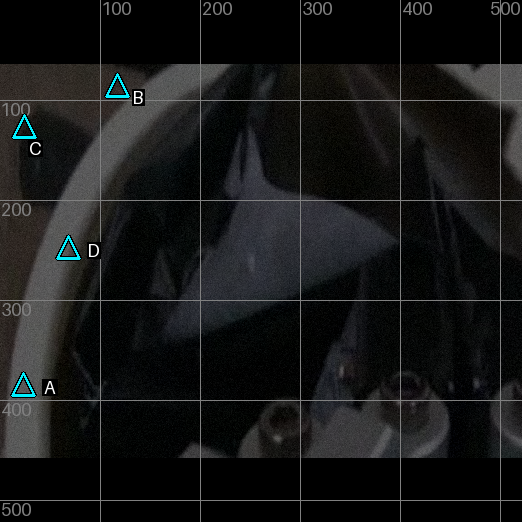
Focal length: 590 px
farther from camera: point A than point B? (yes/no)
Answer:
no
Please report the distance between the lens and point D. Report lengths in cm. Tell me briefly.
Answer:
In this image, the depth of point D is roughly 20.2 cm.
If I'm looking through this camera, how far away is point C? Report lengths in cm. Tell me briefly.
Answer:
The distance from the camera to point C is 48.9 cm.
